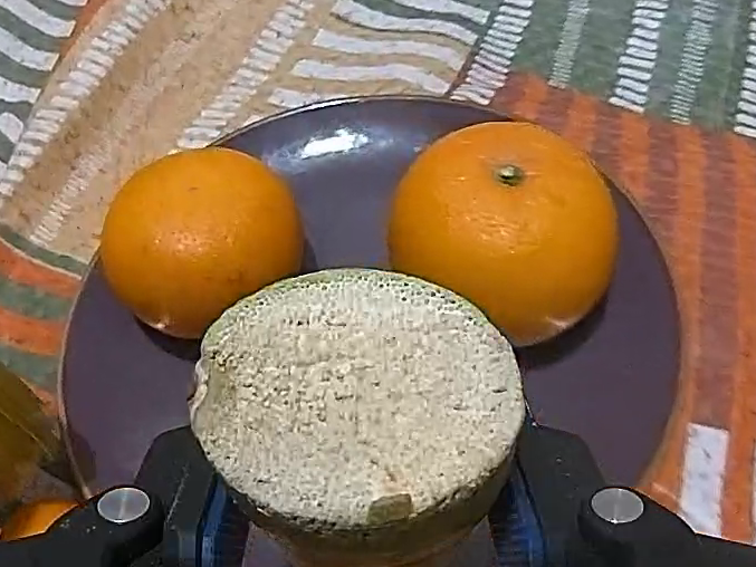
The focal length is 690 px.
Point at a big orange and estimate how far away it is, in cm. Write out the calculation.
Pixel: (503, 217)
Opposite edges: (413, 162), (607, 283)
Apparent span = sqrt((607 - 413)^2 + (283 - 162)^2) = 229 px
Physical span: about 6.4 cm
Distance = focal length * physical span / apparent span = 690 * 6.4 / 229 = 19.3 cm
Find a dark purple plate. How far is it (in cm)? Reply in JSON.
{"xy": [602, 383], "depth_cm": 18.7}
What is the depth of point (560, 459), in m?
0.09
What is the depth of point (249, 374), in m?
0.10
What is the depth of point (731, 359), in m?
0.19
